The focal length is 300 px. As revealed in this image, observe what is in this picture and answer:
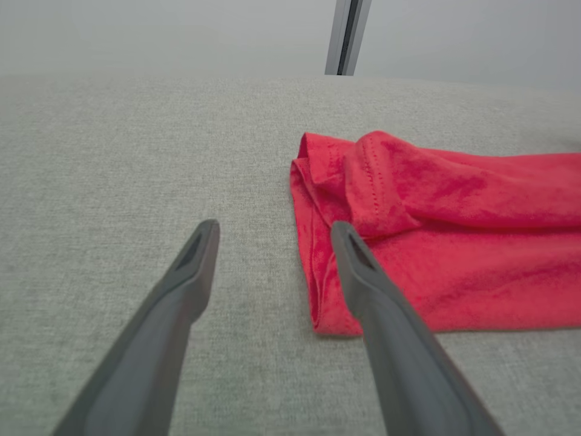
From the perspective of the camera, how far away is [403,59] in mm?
671

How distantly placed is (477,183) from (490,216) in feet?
0.066

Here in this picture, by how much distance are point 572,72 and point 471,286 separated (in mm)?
942

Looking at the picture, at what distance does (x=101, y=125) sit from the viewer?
0.773 ft

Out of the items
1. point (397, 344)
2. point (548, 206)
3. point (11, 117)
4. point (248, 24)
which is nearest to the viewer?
point (397, 344)

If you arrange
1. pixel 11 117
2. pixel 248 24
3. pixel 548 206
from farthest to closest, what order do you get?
pixel 248 24 > pixel 11 117 > pixel 548 206

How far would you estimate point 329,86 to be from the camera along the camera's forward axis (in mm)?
337

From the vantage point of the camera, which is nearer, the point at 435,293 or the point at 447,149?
the point at 435,293

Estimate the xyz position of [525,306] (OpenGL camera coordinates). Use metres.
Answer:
(0.115, -0.043, -0.145)

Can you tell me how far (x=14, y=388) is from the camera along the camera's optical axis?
0.349 ft

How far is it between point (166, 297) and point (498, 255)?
6.64 inches

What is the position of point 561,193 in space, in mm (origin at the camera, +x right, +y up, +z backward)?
(163, 15, -175)

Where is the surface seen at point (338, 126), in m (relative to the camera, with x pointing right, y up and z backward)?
(0.041, 0.079, -0.254)

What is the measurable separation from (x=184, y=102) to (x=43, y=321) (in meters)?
0.221

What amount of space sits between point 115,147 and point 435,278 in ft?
0.743

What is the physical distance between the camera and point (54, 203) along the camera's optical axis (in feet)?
0.553

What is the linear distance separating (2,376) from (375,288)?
14.4cm

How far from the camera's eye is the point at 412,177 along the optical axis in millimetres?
159

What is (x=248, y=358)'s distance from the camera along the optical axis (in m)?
0.122

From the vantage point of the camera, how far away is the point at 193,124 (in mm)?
243

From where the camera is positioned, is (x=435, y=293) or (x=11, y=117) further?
(x=11, y=117)

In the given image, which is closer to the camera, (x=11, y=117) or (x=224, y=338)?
(x=224, y=338)

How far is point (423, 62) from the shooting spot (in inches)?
26.75
